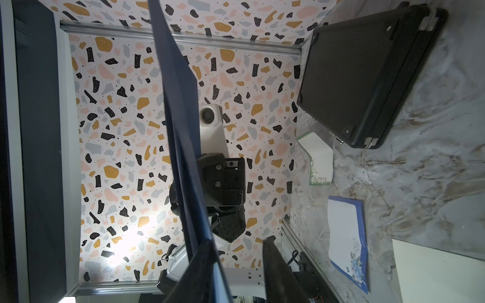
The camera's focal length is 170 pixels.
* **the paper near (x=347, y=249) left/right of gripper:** Right.
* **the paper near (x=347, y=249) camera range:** 39.8 centimetres.
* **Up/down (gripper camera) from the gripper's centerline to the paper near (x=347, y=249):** Down.
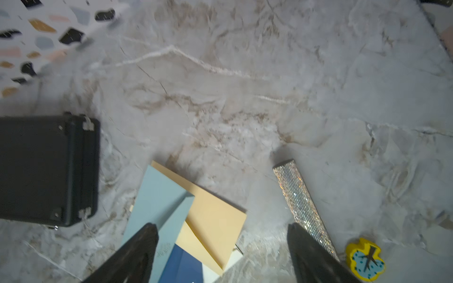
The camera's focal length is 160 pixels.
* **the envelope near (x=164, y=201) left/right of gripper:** Left.
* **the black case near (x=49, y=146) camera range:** 31.5 centimetres.
